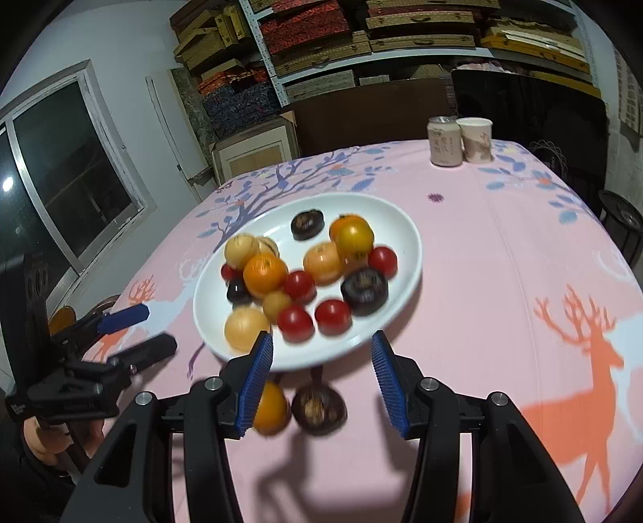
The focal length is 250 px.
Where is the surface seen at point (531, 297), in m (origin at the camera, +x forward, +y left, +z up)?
(0.170, -0.196, -0.022)

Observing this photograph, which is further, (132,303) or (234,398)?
(132,303)

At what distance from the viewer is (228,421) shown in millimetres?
62

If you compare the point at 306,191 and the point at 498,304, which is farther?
the point at 306,191

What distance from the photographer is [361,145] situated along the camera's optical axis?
46.94 inches

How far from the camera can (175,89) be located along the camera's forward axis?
1067mm

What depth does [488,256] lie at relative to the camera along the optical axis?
0.223 metres

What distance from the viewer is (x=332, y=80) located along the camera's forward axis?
3.374 ft

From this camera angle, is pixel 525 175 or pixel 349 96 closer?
pixel 525 175

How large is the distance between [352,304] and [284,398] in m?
0.094

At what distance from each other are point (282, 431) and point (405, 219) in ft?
0.774

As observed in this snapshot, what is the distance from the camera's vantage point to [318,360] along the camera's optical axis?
165 mm

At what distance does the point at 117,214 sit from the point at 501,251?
1.636 m

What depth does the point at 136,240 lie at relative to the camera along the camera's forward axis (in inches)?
43.31

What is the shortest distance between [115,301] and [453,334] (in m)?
0.916

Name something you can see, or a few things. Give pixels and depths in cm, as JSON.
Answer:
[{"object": "glossy white ceramic-looking oval plate", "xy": [406, 238], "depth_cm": 24.3}, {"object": "small round fruits", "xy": [299, 285], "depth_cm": 23.1}, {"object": "paper cup", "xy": [476, 139], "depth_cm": 34.0}, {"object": "metal drink can", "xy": [446, 141], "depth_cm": 35.9}]

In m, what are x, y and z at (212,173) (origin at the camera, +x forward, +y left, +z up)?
(1.546, 0.795, 0.723)

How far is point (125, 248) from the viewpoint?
3.415 feet
